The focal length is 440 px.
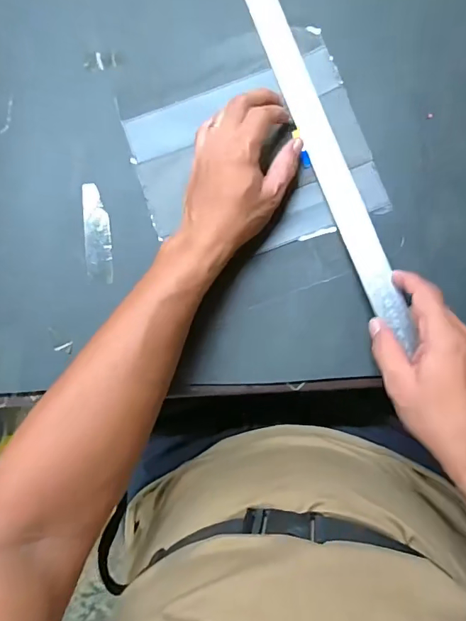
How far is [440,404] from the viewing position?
0.297 metres

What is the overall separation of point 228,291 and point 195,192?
9.8cm

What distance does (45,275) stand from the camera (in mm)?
447

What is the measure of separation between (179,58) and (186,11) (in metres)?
0.051

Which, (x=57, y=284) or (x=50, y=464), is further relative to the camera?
(x=57, y=284)

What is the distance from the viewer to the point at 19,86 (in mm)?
475

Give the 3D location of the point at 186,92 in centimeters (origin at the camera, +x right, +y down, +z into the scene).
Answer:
(-4.5, -22.3, 44.8)

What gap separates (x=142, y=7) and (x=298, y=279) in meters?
0.328

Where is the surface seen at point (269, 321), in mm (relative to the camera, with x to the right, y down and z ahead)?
(37, 9, 419)

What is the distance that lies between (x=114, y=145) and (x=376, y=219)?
0.272 meters

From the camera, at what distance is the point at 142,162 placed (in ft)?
1.460

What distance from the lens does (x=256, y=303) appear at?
421 mm

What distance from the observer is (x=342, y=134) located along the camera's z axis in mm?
411

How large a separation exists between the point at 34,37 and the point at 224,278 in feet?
1.072

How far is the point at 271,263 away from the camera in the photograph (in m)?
0.421

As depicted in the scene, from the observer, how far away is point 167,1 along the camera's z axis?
0.456 m

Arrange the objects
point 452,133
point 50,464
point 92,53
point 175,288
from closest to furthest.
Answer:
point 50,464
point 175,288
point 452,133
point 92,53

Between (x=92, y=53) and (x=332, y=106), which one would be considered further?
(x=92, y=53)

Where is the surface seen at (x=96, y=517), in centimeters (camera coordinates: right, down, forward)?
(-9.3, 14.3, 32.6)

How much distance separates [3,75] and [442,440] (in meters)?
0.542

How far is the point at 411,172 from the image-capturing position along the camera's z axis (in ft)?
1.351

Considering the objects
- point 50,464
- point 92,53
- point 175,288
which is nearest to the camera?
point 50,464

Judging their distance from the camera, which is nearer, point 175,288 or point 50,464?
point 50,464
